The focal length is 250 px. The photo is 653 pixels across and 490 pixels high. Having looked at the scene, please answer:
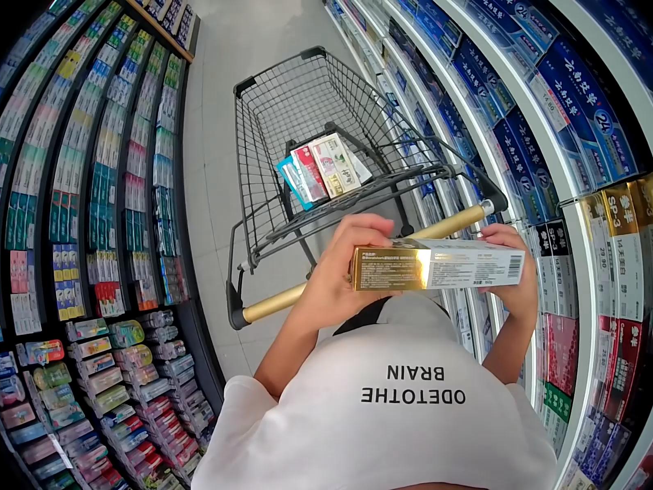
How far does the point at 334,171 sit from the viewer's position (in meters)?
0.851

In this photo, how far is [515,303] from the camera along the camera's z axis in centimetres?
23.8

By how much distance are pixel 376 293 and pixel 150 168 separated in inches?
66.07

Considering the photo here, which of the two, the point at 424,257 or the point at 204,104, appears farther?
the point at 204,104

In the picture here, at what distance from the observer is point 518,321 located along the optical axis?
248mm

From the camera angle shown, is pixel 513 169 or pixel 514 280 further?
pixel 513 169

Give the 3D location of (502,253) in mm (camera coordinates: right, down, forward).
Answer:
(187, 7, 219)

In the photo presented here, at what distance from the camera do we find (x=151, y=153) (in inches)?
51.02

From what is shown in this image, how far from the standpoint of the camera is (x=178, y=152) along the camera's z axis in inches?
61.05

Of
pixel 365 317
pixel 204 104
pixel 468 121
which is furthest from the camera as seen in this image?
pixel 204 104

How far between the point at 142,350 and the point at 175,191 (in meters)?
1.053

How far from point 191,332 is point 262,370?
4.378ft

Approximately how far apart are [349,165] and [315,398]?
791 millimetres

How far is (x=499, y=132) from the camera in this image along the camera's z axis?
42.8 cm

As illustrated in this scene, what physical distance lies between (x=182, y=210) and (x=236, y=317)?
1464 millimetres

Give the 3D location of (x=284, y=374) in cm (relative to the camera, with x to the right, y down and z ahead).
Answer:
(-5.6, 16.7, 29.2)

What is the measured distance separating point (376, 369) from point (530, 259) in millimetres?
223

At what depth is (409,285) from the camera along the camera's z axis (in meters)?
0.221

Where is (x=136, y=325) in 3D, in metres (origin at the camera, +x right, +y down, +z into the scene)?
(-1.036, 0.418, 1.018)

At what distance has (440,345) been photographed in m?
0.228

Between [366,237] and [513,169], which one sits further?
[513,169]

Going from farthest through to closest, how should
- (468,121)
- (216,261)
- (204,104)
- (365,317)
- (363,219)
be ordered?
1. (204,104)
2. (216,261)
3. (468,121)
4. (365,317)
5. (363,219)

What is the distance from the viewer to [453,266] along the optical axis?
0.219 meters
